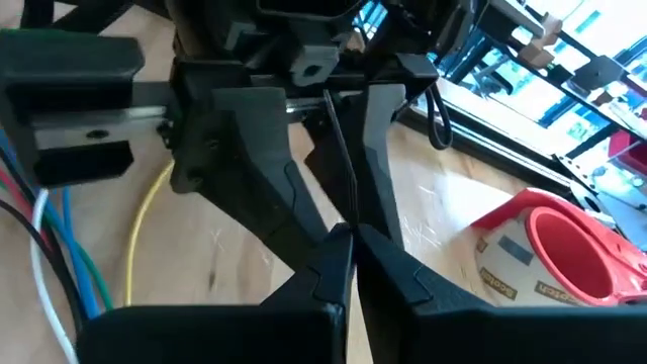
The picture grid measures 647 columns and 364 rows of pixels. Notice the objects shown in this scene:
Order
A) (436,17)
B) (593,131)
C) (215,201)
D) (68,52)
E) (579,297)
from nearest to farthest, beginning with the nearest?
(68,52), (215,201), (579,297), (436,17), (593,131)

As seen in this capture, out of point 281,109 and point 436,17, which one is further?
point 436,17

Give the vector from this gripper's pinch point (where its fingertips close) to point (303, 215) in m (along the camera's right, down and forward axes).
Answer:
(-0.017, -0.007, 0.002)

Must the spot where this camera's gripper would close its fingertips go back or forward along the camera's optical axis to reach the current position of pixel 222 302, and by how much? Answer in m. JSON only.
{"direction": "forward", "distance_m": 0.052}

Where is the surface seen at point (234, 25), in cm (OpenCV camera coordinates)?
(-3.1, -5.3, 11.1)

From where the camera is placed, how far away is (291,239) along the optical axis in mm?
116

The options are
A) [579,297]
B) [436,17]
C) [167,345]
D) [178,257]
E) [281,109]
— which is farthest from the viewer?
[436,17]

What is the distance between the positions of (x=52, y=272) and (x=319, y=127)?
13.3 cm

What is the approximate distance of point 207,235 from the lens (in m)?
0.179

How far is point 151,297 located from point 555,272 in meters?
0.251

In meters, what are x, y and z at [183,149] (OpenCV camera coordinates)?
(-0.048, -0.011, 0.111)

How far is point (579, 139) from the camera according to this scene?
2.801 meters

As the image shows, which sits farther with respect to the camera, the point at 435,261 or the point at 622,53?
the point at 622,53

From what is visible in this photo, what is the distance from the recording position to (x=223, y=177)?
128 mm

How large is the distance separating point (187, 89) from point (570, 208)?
0.318 m

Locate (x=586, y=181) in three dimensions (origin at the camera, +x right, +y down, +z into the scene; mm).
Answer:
(379, 0, 467)

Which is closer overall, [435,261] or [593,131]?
[435,261]

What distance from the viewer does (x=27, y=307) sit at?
12.7cm

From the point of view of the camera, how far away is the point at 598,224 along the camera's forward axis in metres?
0.291

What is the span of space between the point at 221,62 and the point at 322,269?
8.1 centimetres

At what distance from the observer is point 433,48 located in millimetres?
296

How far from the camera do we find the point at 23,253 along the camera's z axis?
0.447ft

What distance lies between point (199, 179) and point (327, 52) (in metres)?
0.073

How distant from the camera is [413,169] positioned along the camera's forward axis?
12.58 inches

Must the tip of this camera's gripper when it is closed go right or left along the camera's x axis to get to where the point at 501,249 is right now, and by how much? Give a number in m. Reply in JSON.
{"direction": "right", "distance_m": 0.130}

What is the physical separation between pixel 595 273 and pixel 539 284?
6.4 cm

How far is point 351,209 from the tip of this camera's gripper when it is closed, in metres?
0.033
